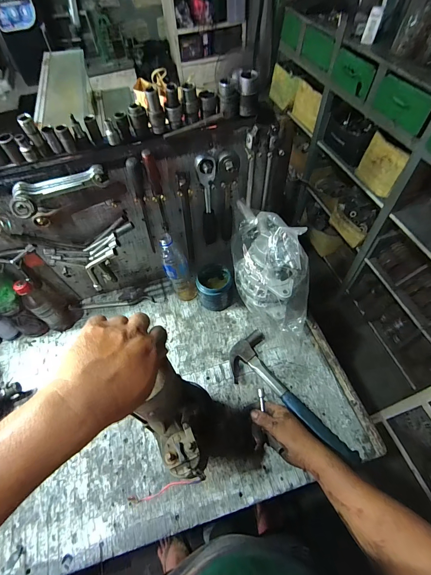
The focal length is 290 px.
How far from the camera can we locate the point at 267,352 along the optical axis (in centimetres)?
71.0

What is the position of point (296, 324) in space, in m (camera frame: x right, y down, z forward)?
(0.199, 0.092, 0.711)

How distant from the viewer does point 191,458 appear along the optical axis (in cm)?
35.7

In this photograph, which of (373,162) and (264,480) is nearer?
(264,480)

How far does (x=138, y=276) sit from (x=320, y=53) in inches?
54.30

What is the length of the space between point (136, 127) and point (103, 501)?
701mm

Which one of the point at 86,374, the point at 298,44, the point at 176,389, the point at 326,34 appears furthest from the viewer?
the point at 298,44

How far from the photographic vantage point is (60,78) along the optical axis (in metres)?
0.79

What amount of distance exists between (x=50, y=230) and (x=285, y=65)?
1.71m

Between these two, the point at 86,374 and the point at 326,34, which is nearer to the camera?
the point at 86,374

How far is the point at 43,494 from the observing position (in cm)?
57.2

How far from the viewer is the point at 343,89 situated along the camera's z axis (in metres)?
1.25

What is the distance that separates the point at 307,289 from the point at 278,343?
0.534 feet

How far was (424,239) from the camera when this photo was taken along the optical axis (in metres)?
1.15

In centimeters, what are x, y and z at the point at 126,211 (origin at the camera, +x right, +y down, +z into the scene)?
(-19.3, -16.5, 62.5)

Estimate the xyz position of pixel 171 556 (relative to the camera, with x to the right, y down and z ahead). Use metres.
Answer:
(-0.172, 1.048, 1.120)

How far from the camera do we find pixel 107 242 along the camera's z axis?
59.7 cm

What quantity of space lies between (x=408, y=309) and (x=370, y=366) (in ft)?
1.40

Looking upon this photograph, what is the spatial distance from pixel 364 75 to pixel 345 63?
123 millimetres

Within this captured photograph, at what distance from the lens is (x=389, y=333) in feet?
4.92

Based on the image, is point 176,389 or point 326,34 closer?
point 176,389

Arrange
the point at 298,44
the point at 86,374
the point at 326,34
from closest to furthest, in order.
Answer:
the point at 86,374 → the point at 326,34 → the point at 298,44

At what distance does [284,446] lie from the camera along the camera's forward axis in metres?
0.51
